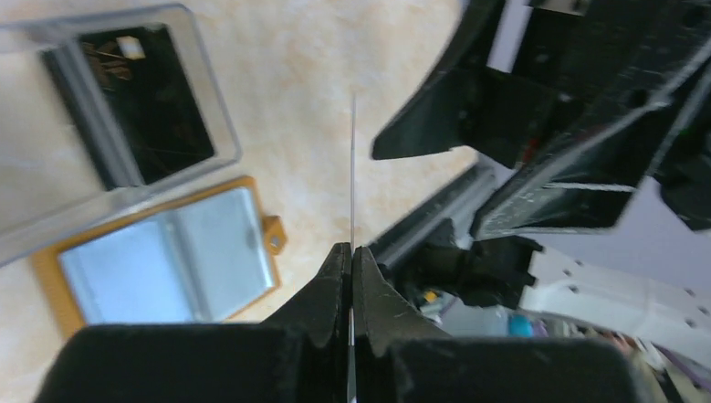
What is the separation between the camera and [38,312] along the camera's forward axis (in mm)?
222

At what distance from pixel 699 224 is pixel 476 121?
165 mm

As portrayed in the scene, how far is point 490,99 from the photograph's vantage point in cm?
23.9

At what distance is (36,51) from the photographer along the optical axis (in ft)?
0.714

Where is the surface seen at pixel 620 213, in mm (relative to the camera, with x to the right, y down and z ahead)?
(124, 6, 185)

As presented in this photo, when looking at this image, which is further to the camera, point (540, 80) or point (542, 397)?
point (540, 80)

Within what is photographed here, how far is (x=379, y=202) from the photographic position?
482mm

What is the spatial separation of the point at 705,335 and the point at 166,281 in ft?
1.562

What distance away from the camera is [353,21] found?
434mm

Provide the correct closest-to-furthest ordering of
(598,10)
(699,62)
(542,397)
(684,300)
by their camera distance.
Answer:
(542,397)
(699,62)
(598,10)
(684,300)

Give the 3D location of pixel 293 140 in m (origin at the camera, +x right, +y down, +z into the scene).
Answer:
(-0.058, -0.057, 0.370)

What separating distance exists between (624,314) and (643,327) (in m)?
0.020

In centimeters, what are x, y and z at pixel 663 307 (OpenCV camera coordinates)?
(30.5, 10.5, 39.0)

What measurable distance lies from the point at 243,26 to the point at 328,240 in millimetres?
215

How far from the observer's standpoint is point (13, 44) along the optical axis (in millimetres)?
210

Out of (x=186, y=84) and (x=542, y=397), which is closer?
(x=542, y=397)

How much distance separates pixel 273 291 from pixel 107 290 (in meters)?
0.139

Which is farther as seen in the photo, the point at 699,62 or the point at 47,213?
the point at 47,213

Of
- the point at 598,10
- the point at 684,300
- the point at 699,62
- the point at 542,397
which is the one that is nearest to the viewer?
the point at 542,397

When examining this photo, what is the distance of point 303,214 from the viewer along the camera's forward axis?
0.383 meters

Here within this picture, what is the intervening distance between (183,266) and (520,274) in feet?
1.138

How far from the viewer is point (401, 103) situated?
0.513 meters

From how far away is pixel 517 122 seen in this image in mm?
226
